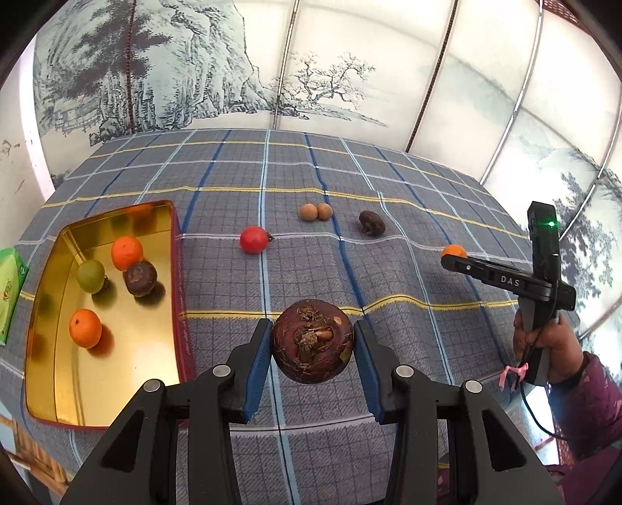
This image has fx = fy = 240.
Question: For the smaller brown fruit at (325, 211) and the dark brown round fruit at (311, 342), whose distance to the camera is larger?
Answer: The smaller brown fruit

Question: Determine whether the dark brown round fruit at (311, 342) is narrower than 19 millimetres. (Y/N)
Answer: N

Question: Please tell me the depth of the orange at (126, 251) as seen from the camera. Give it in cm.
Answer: Approximately 20.0 centimetres

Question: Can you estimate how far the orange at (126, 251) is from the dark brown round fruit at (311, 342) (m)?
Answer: Approximately 0.227 metres

